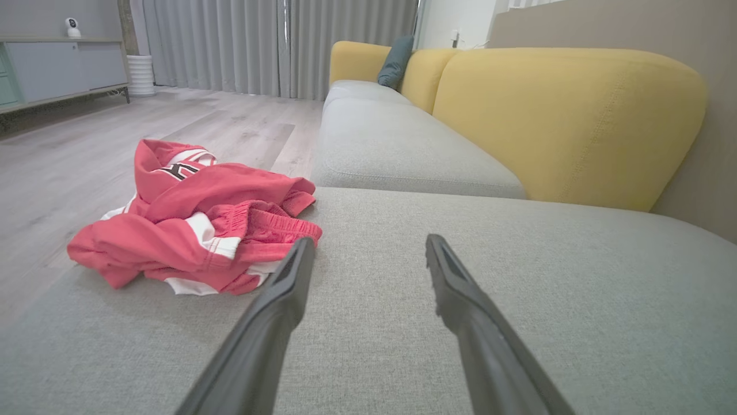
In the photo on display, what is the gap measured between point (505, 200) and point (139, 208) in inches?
21.13

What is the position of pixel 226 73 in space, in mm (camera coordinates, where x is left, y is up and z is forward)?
(1706, 1766, 3332)

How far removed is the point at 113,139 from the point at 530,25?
2316 millimetres

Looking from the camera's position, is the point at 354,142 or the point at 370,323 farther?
the point at 354,142

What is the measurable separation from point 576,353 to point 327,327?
21.4 cm

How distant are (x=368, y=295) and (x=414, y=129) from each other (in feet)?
2.69

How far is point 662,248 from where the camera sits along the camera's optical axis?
16.11 inches

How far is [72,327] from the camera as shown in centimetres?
21.4

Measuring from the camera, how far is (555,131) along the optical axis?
702 millimetres

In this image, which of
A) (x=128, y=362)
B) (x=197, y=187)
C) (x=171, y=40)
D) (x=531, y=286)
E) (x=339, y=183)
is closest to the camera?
(x=128, y=362)

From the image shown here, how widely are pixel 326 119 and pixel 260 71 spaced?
2822 millimetres

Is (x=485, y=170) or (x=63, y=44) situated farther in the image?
(x=63, y=44)

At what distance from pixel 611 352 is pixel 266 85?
3.96 meters

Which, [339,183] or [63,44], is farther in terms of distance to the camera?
[63,44]

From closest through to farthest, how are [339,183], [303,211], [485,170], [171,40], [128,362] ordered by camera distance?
[128,362] → [303,211] → [339,183] → [485,170] → [171,40]

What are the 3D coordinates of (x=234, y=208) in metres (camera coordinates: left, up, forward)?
(0.128, 0.011, 0.267)

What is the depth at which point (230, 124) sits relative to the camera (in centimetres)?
214.0

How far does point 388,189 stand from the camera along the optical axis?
0.67 metres

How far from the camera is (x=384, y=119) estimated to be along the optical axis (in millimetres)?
1062

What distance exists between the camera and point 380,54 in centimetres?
253.8

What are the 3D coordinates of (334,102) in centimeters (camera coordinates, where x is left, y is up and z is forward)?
(18.2, 62.8, 149.6)

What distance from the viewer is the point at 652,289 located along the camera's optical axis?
0.32m

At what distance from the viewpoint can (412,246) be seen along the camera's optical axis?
13.17 inches
